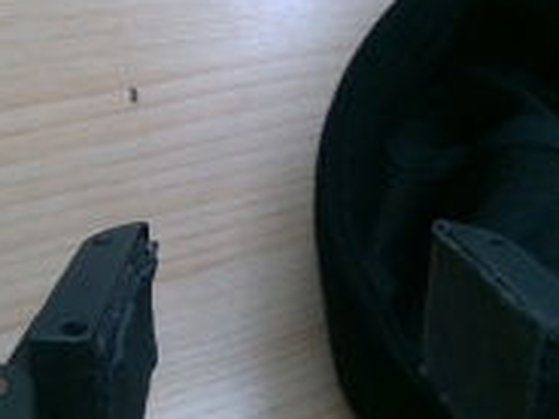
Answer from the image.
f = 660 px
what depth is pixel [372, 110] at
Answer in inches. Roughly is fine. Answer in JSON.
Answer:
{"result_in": 7}
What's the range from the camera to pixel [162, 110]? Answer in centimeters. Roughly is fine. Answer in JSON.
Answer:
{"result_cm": 22}
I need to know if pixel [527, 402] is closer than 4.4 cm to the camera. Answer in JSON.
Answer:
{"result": false}
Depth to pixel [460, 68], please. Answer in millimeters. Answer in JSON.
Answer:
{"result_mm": 228}
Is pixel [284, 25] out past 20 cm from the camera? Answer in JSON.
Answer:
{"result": true}
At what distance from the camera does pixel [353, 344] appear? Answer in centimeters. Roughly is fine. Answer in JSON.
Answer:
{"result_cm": 15}
